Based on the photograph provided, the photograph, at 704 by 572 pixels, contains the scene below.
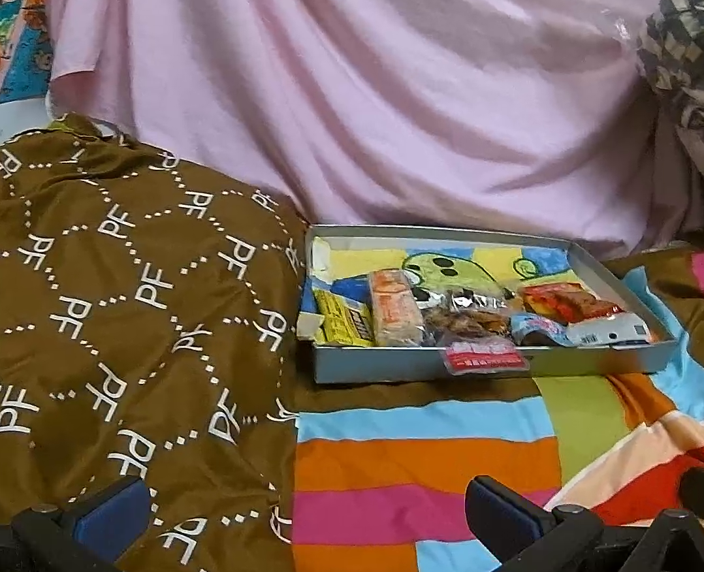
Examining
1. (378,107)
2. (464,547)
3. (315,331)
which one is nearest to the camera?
(464,547)

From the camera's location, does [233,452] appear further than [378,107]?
No

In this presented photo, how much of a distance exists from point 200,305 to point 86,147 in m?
0.21

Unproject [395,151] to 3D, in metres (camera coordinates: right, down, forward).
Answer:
(0.054, -0.165, 0.582)

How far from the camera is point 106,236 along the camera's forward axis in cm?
35.5

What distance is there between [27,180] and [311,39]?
385mm

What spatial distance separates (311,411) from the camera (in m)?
0.36

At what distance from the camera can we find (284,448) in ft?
1.01

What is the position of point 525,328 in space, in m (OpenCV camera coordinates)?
(0.147, 0.032, 0.396)

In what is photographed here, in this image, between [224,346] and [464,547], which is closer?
[464,547]

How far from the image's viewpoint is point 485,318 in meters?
0.42

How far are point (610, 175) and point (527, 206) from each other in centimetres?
17.1

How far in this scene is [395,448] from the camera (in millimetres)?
315

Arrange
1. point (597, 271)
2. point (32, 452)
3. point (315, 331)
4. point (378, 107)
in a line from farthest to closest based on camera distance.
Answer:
point (378, 107) > point (597, 271) > point (315, 331) > point (32, 452)

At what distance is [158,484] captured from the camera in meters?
0.23

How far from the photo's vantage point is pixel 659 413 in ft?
1.16

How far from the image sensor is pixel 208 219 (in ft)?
1.33

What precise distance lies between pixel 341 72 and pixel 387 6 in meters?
0.12

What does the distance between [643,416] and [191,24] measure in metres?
0.65

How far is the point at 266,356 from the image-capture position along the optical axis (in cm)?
34.5

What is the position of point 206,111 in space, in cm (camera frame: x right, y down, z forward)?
(-17.3, -22.2, 56.2)

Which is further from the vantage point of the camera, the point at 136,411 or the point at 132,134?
the point at 132,134
